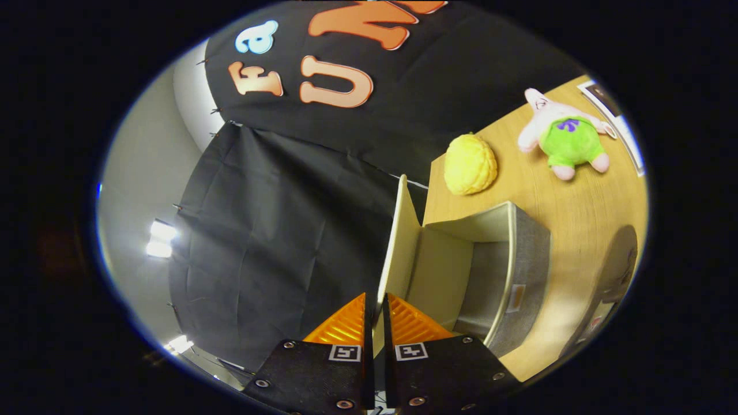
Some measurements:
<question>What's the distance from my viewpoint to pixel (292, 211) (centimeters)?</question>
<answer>85.6 cm</answer>
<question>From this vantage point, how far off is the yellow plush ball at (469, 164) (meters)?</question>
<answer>0.376 m</answer>
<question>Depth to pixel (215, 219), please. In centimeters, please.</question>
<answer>75.0 cm</answer>
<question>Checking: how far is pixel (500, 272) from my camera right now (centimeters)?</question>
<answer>30.9 cm</answer>
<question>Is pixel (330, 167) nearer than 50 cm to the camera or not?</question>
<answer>no</answer>
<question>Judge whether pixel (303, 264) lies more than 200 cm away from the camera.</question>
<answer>no</answer>
